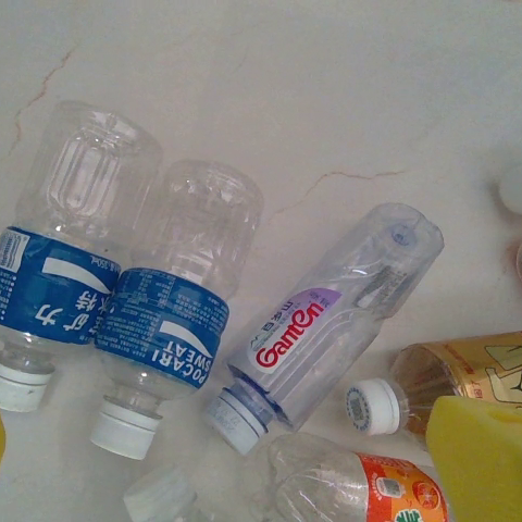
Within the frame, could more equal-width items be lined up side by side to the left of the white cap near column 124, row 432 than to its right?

no

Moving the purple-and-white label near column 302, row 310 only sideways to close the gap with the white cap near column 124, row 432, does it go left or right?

left

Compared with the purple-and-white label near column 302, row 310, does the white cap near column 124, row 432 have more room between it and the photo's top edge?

yes

